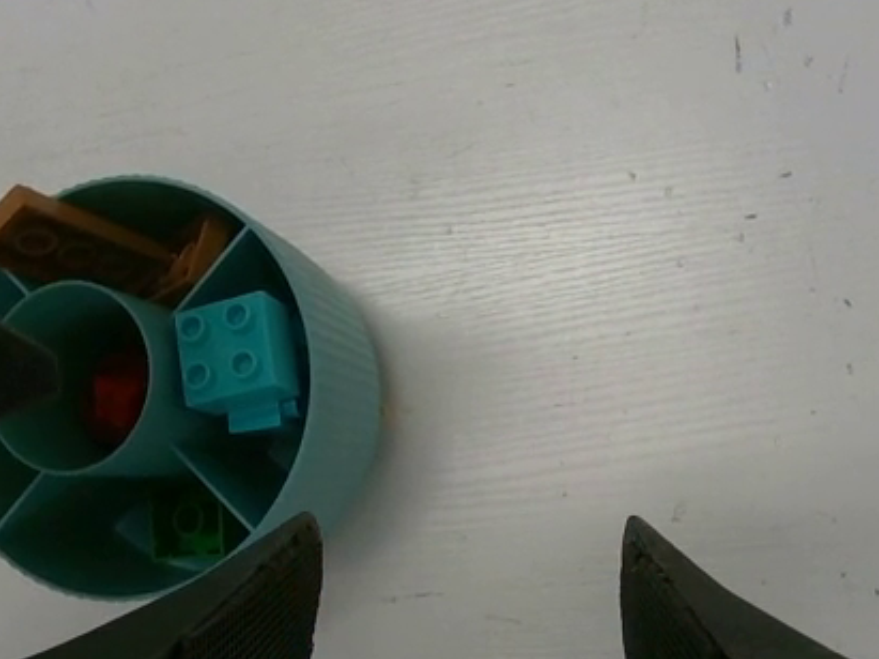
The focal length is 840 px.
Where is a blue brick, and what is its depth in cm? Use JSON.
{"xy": [238, 343], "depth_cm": 26.5}
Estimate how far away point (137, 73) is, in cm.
40.2
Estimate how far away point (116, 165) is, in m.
0.401
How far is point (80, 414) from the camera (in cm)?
30.3
